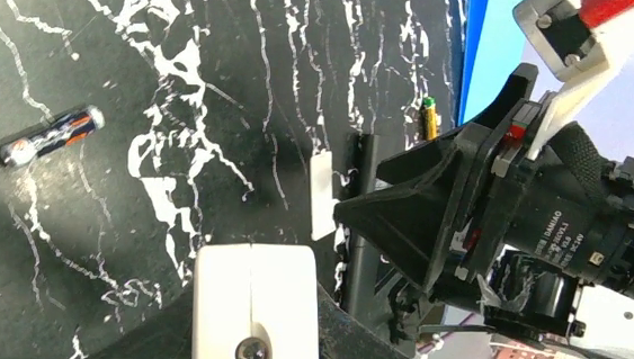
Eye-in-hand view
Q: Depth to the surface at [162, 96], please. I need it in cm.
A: 23.7
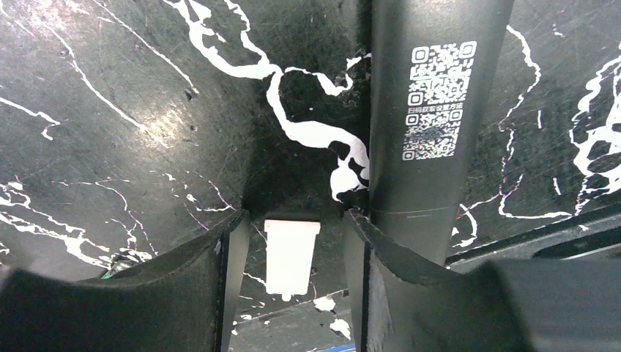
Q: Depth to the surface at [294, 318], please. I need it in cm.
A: 21.7
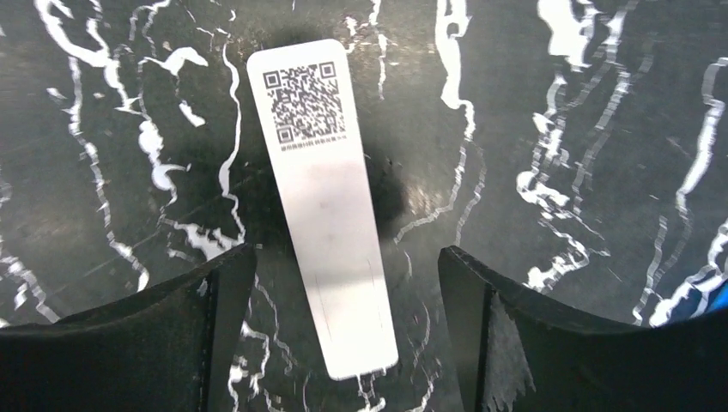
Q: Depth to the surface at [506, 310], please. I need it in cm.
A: 8.3
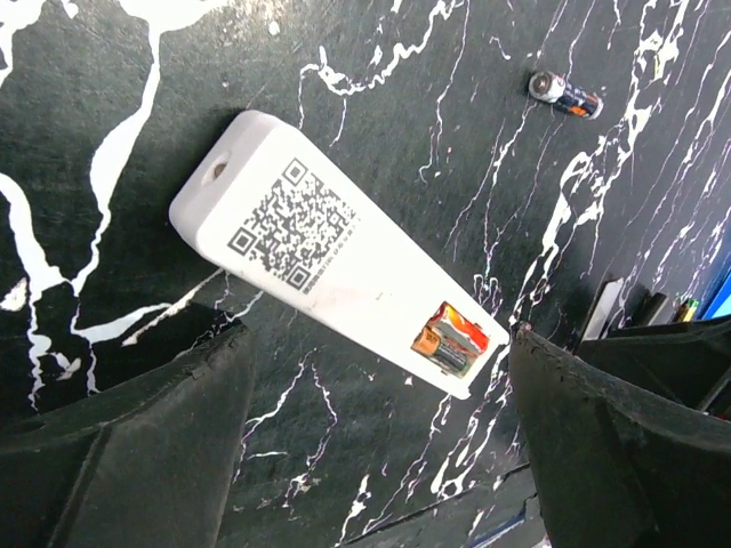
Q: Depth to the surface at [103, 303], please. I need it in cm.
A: 12.2
